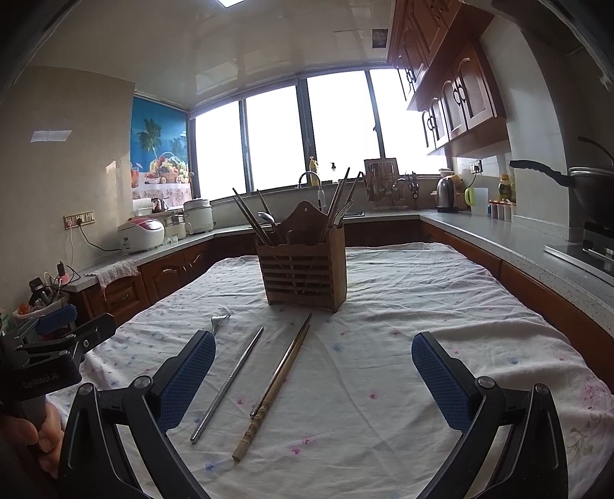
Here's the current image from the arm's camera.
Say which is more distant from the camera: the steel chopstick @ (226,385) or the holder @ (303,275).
the holder
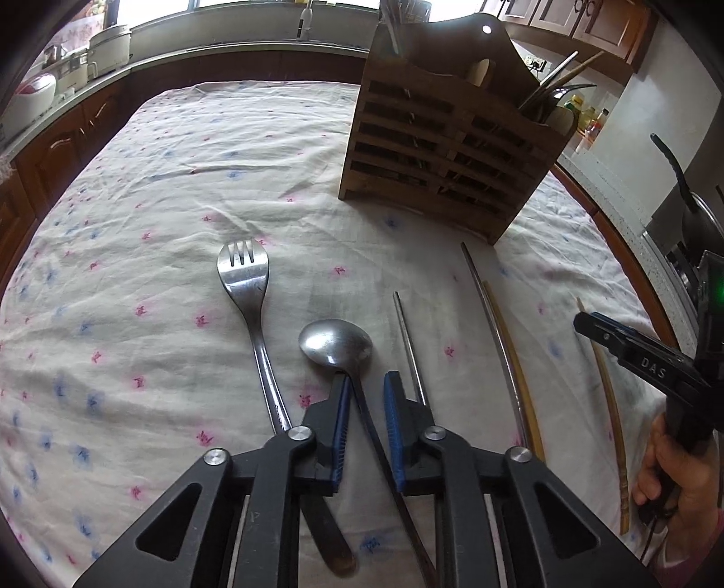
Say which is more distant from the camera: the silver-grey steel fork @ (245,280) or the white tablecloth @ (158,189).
the white tablecloth
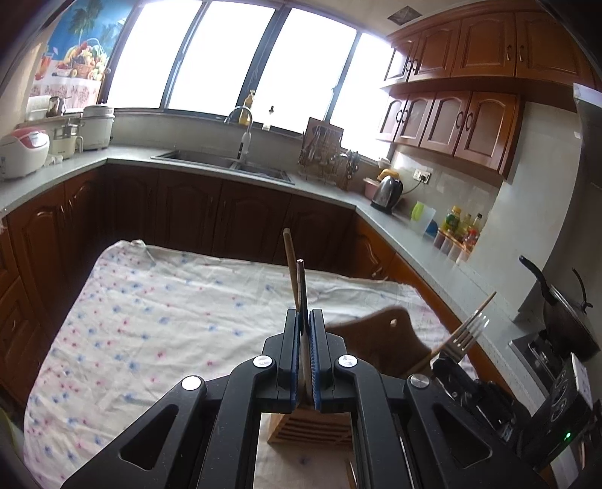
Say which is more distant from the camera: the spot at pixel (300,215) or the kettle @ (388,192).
the kettle @ (388,192)
